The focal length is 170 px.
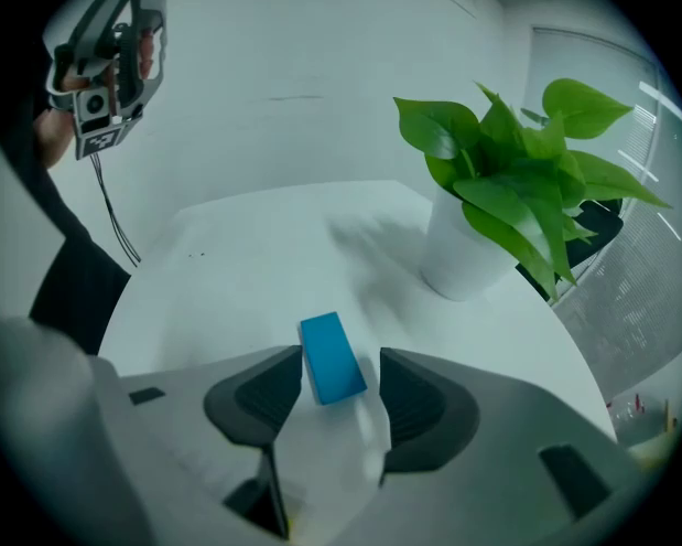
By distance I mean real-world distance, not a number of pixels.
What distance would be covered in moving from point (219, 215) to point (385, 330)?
0.346 m

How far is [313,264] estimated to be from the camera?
0.622 feet

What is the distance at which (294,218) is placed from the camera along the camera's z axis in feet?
0.852

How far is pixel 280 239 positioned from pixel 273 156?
908 mm

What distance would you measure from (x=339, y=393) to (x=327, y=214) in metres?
0.254

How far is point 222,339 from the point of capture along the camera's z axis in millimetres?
122

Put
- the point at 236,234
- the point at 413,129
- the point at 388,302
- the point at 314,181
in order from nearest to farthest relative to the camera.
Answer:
the point at 413,129 < the point at 388,302 < the point at 236,234 < the point at 314,181

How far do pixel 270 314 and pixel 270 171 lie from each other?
1021 millimetres

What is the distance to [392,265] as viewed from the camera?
0.193 meters

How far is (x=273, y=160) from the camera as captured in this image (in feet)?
2.671

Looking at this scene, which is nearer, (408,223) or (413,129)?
(413,129)

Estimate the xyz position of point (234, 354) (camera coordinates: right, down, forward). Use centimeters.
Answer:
(-8.8, 6.8, 11.5)

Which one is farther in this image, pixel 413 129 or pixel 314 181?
pixel 314 181

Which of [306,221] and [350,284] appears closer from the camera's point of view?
[350,284]

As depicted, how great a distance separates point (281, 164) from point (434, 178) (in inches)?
40.15

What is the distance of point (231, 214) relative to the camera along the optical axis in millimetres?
272

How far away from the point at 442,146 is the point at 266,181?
1.063 meters

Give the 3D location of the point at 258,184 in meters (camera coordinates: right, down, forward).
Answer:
(-0.507, -0.539, 0.879)

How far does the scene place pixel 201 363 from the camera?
0.105m

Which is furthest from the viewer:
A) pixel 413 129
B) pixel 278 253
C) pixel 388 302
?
pixel 278 253

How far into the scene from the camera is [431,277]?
163 millimetres

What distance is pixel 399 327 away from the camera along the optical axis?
140mm

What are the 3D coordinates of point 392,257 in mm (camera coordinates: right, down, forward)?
(65, -19, 203)
